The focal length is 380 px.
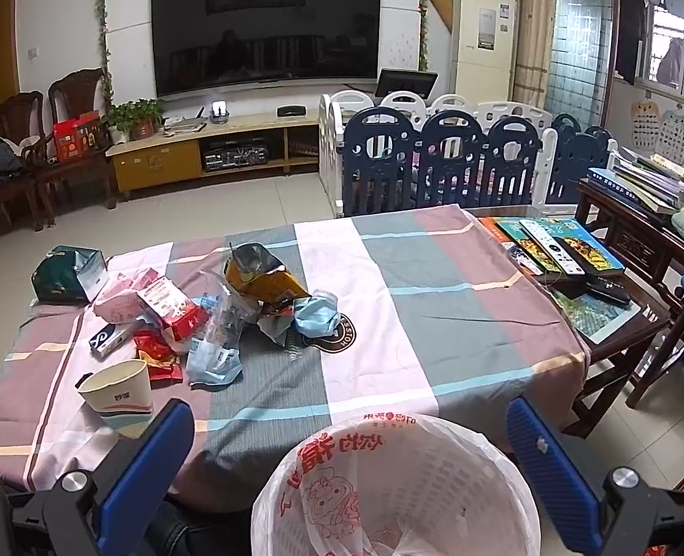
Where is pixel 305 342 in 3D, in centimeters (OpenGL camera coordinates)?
(-5.2, -9.0, -52.6)

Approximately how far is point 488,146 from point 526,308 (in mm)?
1483

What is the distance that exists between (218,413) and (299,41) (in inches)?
106.75

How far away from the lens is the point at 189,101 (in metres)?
2.417

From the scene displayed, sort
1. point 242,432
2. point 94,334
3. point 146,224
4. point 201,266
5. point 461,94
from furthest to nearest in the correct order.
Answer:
point 461,94
point 146,224
point 201,266
point 94,334
point 242,432

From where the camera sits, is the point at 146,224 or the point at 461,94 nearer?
the point at 146,224

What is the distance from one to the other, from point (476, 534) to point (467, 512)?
1.29 inches

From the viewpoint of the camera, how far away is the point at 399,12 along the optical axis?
239.0cm

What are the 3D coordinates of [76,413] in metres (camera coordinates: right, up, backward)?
(-0.353, -0.174, -0.385)

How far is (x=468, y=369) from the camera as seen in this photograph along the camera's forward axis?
0.478m

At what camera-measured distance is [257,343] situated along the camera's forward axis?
20.72 inches

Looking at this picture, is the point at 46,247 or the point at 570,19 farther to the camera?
the point at 570,19

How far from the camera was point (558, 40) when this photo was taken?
7.369 ft

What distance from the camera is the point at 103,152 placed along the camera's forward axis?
6.710 ft

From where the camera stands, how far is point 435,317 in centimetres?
57.2

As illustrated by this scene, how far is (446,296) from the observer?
616 mm

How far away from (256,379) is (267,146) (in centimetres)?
224.5

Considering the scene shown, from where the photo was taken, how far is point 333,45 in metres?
2.428

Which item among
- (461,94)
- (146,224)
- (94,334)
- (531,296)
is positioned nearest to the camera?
(94,334)

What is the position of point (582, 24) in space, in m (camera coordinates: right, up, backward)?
(1.802, 1.963, -1.948)

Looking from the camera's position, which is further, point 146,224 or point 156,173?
point 156,173

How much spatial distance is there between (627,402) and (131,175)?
2.878 m

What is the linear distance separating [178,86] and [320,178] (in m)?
1.295
